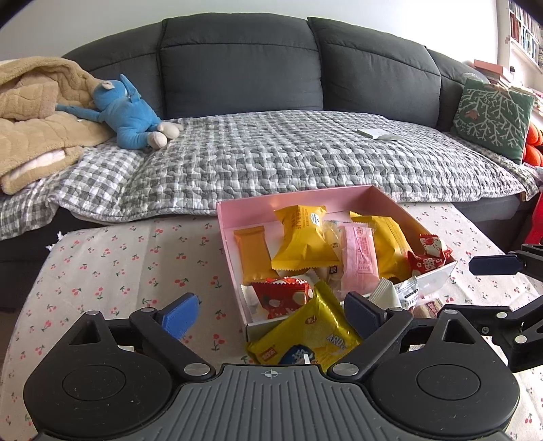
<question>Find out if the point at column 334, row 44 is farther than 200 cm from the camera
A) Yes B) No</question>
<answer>B</answer>
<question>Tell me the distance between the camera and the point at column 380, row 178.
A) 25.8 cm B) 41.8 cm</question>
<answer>B</answer>
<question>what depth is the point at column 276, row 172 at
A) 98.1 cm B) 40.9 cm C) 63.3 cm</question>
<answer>B</answer>
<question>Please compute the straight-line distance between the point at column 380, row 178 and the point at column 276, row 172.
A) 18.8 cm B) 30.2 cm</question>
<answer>A</answer>
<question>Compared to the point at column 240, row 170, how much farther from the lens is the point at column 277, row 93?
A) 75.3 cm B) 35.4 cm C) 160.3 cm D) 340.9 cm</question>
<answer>B</answer>
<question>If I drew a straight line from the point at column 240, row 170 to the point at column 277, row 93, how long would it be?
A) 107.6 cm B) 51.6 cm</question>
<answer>B</answer>
